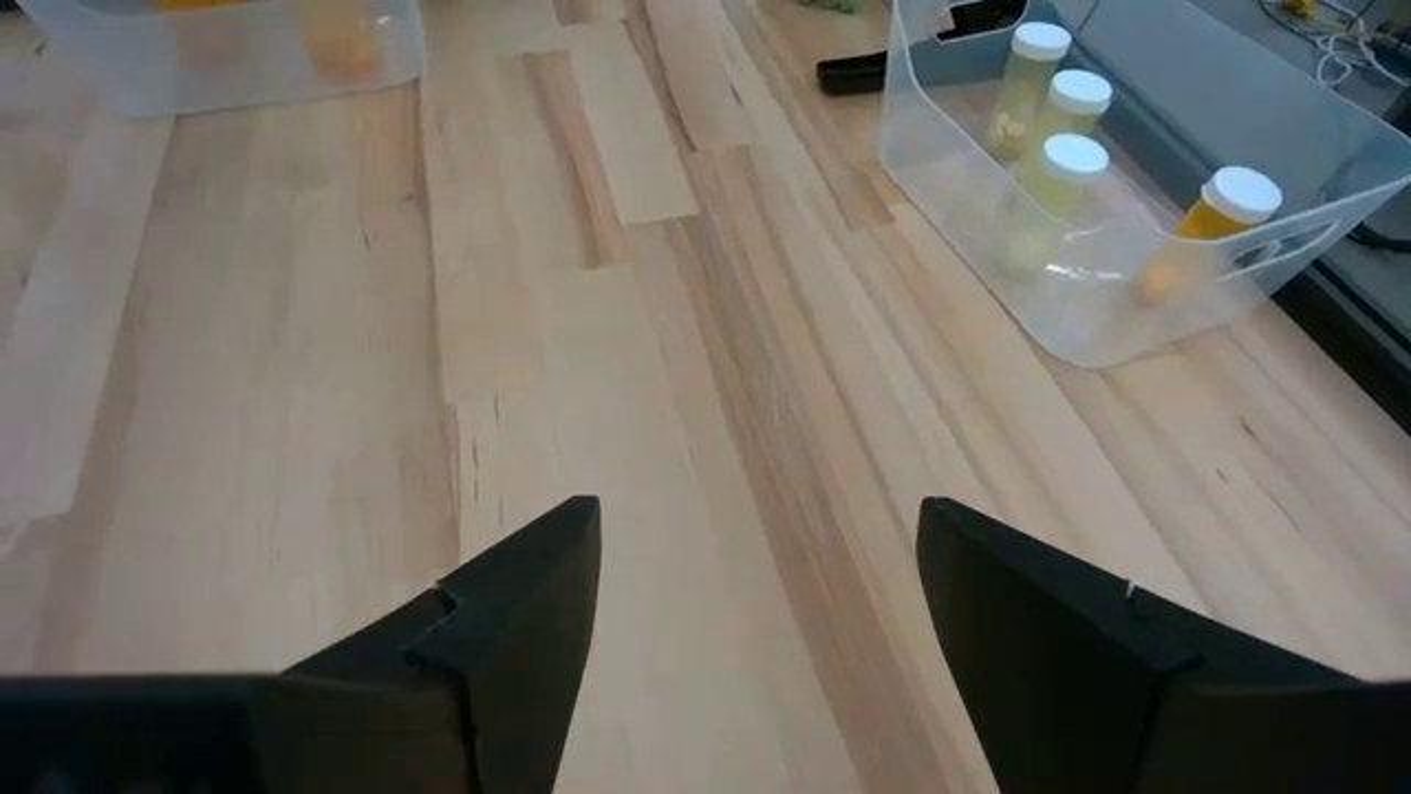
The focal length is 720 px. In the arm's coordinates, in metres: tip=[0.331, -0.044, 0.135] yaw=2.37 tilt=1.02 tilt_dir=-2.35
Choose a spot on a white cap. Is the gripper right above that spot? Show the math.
White cap: pixel (1242, 190)
Spot straight below the gripper: (732, 745)
Error right in the picture ≈ 0.208 m
Error up in the picture ≈ 0.191 m
Picture right, in the arm's axes = (cos(yaw), sin(yaw)) = (cos(2.37), sin(2.37)) = (-0.717, 0.697)
Picture up, in the arm's axes = (-sin(yaw), cos(yaw)) = (-0.697, -0.717)
Move = error right × picture right + error up × picture up = 0.208 × (-0.717, 0.697) + 0.191 × (-0.697, -0.717) = (-0.282, 0.008) m
New position = tip + move = (0.331, -0.044) + (-0.282, 0.008) = (0.049, -0.036) m
Distance to move = √((-0.282)² + 0.008²) = 0.282 m
Lined up (within 0.02 m)? 0.282 ≥ 0.02, so no
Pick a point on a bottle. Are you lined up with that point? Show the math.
Bottle: pixel (1041, 40)
Spot straight below the gripper: (732, 745)
Error right in the picture ≈ 0.156 m
Error up in the picture ≈ 0.303 m
Picture right, in the arm's axes = (cos(yaw), sin(yaw)) = (cos(2.37), sin(2.37)) = (-0.717, 0.697)
Picture up, in the arm's axes = (-sin(yaw), cos(yaw)) = (-0.697, -0.717)
Move = error right × picture right + error up × picture up = 0.156 × (-0.717, 0.697) + 0.303 × (-0.697, -0.717) = (-0.323, -0.109) m
New position = tip + move = (0.331, -0.044) + (-0.323, -0.109) = (0.008, -0.153) m
Distance to move = √((-0.323)² + (-0.109)²) = 0.341 m
Lined up (within 0.02 m)? 0.341 ≥ 0.02, so no
